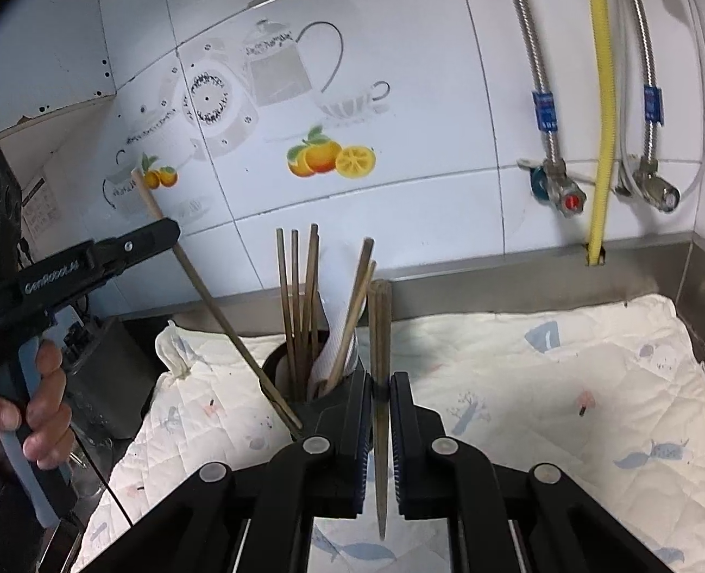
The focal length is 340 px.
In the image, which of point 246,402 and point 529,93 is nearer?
point 529,93

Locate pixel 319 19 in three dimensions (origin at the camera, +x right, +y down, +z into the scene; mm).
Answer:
(-40, -278, 264)

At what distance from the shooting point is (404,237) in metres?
0.394

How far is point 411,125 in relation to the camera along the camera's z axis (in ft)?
1.043

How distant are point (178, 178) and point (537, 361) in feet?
1.700

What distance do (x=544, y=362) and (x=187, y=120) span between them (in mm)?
532

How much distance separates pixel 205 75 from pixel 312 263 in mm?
266

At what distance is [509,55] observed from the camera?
0.829ft

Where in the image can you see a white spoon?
(329, 356)

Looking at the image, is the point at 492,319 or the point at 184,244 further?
the point at 184,244

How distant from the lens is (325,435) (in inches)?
3.42

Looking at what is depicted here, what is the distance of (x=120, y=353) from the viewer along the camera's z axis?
17.70 inches

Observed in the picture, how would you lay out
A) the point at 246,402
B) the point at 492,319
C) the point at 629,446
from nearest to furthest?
the point at 629,446
the point at 492,319
the point at 246,402

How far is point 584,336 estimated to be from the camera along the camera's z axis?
34.1 centimetres

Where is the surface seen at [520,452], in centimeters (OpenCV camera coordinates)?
(16.6, 16.7, 27.4)

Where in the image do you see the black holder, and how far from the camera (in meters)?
(289, 378), 0.353 meters

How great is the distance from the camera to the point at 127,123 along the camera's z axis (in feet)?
1.145

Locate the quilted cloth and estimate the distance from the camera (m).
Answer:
[566, 378], 0.319 m

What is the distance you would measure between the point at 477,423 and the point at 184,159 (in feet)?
1.563

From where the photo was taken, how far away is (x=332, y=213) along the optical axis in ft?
1.282
